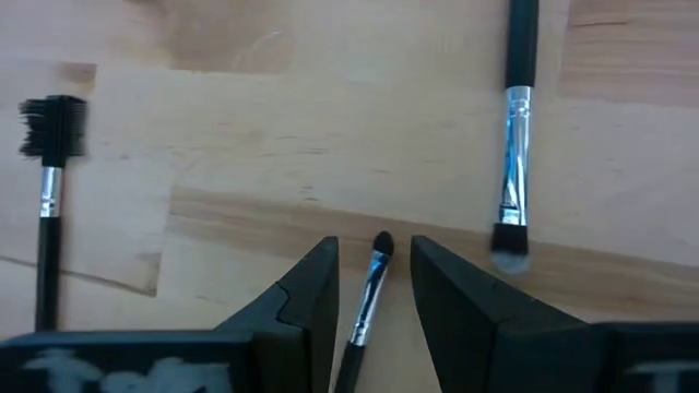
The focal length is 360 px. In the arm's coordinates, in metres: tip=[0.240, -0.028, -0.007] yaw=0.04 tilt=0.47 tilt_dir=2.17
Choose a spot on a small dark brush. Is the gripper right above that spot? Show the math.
Small dark brush: pixel (371, 286)
Going straight down, the gripper lands at: (386, 251)
Gap right in the picture ≈ -0.005 m
Gap up in the picture ≈ -0.011 m
Picture right, in the arm's axes = (cos(yaw), sin(yaw)) = (cos(0.04), sin(0.04)) = (0.999, 0.040)
Picture up, in the arm's axes = (-sin(yaw), cos(yaw)) = (-0.040, 0.999)
Move = gap right · picture right + gap up · picture up = -0.005 · (0.999, 0.040) + (-0.011) · (-0.040, 0.999) = (-0.005, -0.011) m
Goal = tip + move = (0.240, -0.028) + (-0.005, -0.011) = (0.235, -0.039) m
Length of the move = √((-0.005)² + (-0.011)²) = 0.012 m
Lined up (within 0.02 m)? 0.012 < 0.02, so yes
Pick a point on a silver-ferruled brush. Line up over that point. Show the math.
Silver-ferruled brush: pixel (511, 164)
Going straight down, the gripper lands at: (386, 251)
Gap right in the picture ≈ 0.038 m
Gap up in the picture ≈ 0.027 m
Picture right, in the arm's axes = (cos(yaw), sin(yaw)) = (cos(0.04), sin(0.04)) = (0.999, 0.040)
Picture up, in the arm's axes = (-sin(yaw), cos(yaw)) = (-0.040, 0.999)
Move = gap right · picture right + gap up · picture up = 0.038 · (0.999, 0.040) + 0.027 · (-0.040, 0.999) = (0.037, 0.028) m
Goal = tip + move = (0.240, -0.028) + (0.037, 0.028) = (0.277, 0.000) m
Length of the move = √(0.037² + 0.028²) = 0.046 m
Lined up before moving (within 0.02 m)? 0.046 ≥ 0.02, so no
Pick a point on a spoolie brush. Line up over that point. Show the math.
Spoolie brush: pixel (46, 187)
Going straight down, the gripper lands at: (386, 251)
Gap right in the picture ≈ -0.141 m
Gap up in the picture ≈ 0.023 m
Picture right, in the arm's axes = (cos(yaw), sin(yaw)) = (cos(0.04), sin(0.04)) = (0.999, 0.040)
Picture up, in the arm's axes = (-sin(yaw), cos(yaw)) = (-0.040, 0.999)
Move = gap right · picture right + gap up · picture up = -0.141 · (0.999, 0.040) + 0.023 · (-0.040, 0.999) = (-0.142, 0.017) m
Goal = tip + move = (0.240, -0.028) + (-0.142, 0.017) = (0.098, -0.011) m
Length of the move = √((-0.142)² + 0.017²) = 0.143 m
Lined up before moving (within 0.02 m)? 0.143 ≥ 0.02, so no
